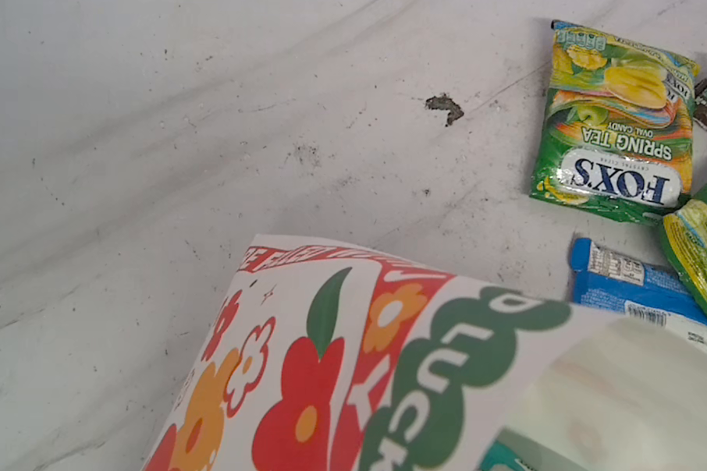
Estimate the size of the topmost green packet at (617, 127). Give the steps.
Physical size ~ 13.9 cm
Opposite edges: (606, 216), (629, 40)
Size in pixels = sqrt((629 - 606)**2 + (216 - 40)**2) = 177 px
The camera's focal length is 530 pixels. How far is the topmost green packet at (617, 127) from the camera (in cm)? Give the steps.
Depth = focal length * physical size / size in pixels = 530 * 13.9 / 177 = 41.6 cm
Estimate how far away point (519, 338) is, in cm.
8.3
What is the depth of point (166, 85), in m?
0.42
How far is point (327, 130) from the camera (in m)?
0.42
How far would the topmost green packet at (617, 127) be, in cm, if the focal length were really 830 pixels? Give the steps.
Depth = focal length * physical size / size in pixels = 830 * 13.9 / 177 = 65.2 cm
